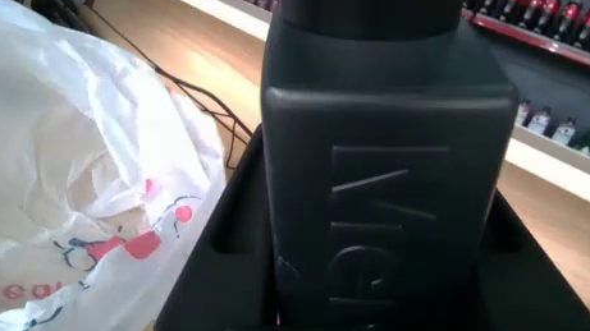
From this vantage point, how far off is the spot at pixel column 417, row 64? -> 0.059 metres
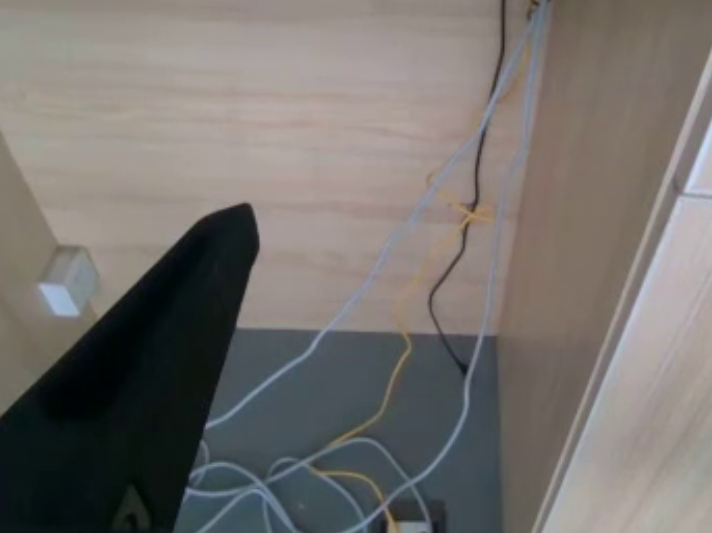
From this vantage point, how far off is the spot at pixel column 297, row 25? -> 0.887 metres
